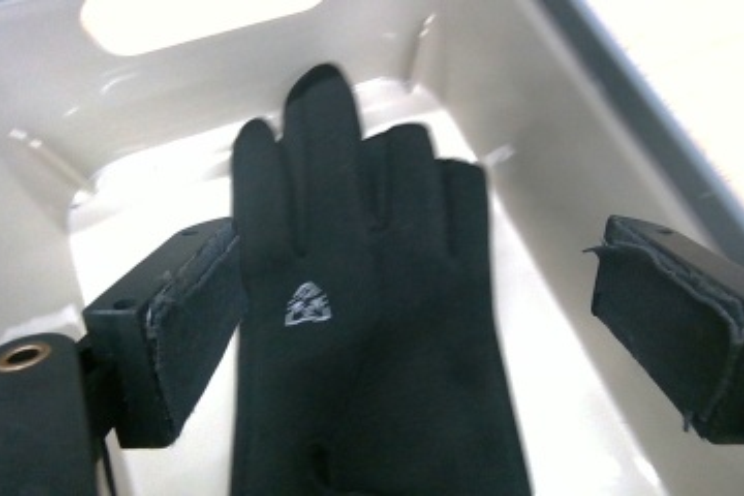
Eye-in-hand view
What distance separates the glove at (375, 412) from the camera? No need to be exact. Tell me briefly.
Maybe 0.16 m.

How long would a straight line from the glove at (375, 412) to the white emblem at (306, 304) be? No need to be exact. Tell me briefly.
Best guess: 0.05 m.

